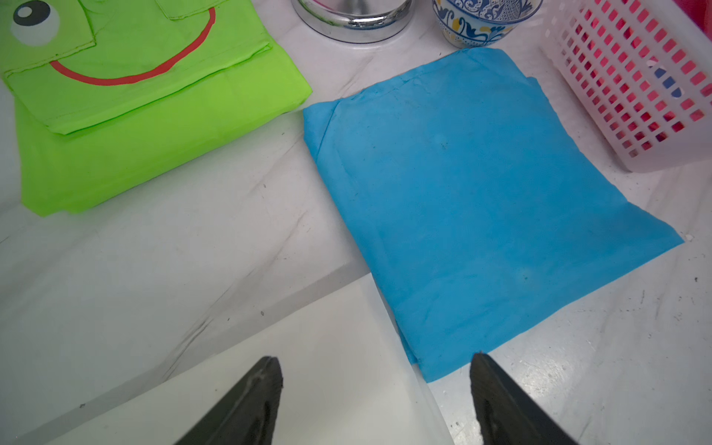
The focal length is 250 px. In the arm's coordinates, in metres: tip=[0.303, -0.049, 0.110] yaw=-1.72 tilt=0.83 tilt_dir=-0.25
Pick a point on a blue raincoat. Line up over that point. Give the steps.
Blue raincoat: pixel (481, 193)
Spot straight below the gripper: (350, 342)
Offset right in the image ~ 0.106 m
Offset up in the image ~ 0.109 m
Image right, in the arm's axes = (cos(yaw), sin(yaw)) = (cos(-1.72), sin(-1.72)) = (-0.149, -0.989)
Image up, in the arm's axes = (-sin(yaw), cos(yaw)) = (0.989, -0.149)
Move = offset right * image right + offset up * image up = 0.106 * (-0.149, -0.989) + 0.109 * (0.989, -0.149) = (0.092, -0.121) m
New position = tip + move = (0.303, -0.049) + (0.092, -0.121) = (0.395, -0.170) m
Length of the move = sqrt(0.092**2 + (-0.121)**2) = 0.152 m
Already lined up (within 0.02 m)? 0.152 >= 0.02, so no
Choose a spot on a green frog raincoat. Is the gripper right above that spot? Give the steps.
Green frog raincoat: pixel (134, 115)
Spot straight below the gripper: (350, 342)
Offset right in the image ~ -0.178 m
Offset up in the image ~ 0.158 m
Image right, in the arm's axes = (cos(yaw), sin(yaw)) = (cos(-1.72), sin(-1.72)) = (-0.149, -0.989)
Image up, in the arm's axes = (-sin(yaw), cos(yaw)) = (0.989, -0.149)
Move = offset right * image right + offset up * image up = -0.178 * (-0.149, -0.989) + 0.158 * (0.989, -0.149) = (0.183, 0.152) m
New position = tip + move = (0.303, -0.049) + (0.183, 0.152) = (0.486, 0.103) m
Length of the move = sqrt(0.183**2 + 0.152**2) = 0.238 m
Lined up (within 0.02 m)? 0.238 >= 0.02, so no
